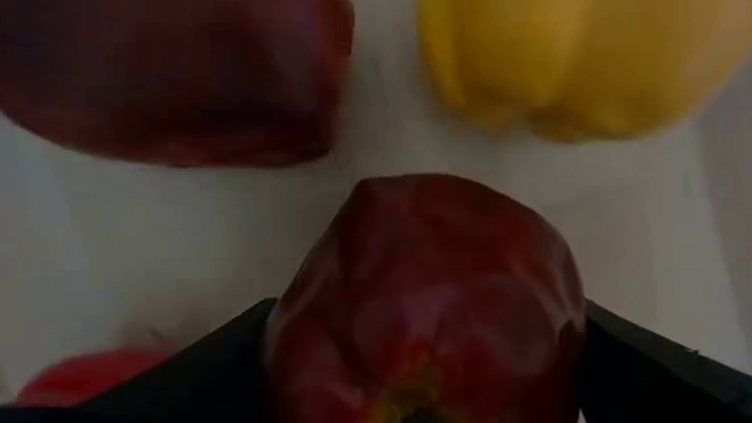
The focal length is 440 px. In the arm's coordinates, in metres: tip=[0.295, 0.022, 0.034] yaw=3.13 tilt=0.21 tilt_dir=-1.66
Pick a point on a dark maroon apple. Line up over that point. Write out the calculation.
Dark maroon apple: at (424, 321)
Going straight down, the gripper lands at: (425, 317)
Error right in the image ≈ -0.004 m
Error up in the image ≈ 0.011 m
Image right, in the arm's axes = (cos(yaw), sin(yaw)) = (cos(3.13), sin(3.13)) = (-1.000, 0.012)
Image up, in the arm's axes = (-sin(yaw), cos(yaw)) = (-0.012, -1.000)
Move = error right × image right + error up × image up = -0.004 × (-1.000, 0.012) + 0.011 × (-0.012, -1.000) = (0.004, -0.011) m
Target = tip + move = (0.295, 0.022) + (0.004, -0.011) = (0.299, 0.011) m
Distance to move = √(0.004² + (-0.011)²) = 0.012 m
Lined up before the move (within 0.02 m)? 0.012 < 0.02, so yes
